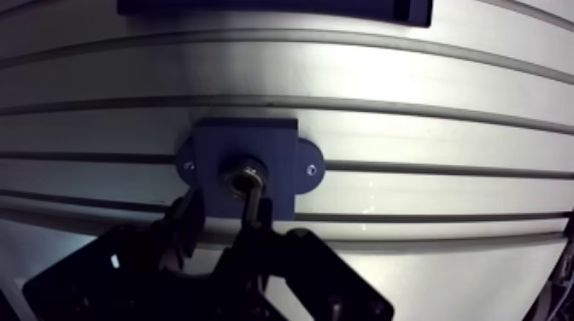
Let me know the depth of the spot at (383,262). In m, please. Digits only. 0.288
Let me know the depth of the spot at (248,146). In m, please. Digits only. 0.230
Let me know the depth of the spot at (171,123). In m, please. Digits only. 0.249
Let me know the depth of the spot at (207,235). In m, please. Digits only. 0.293
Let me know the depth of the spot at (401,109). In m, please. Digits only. 0.241
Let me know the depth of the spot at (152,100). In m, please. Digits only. 0.247
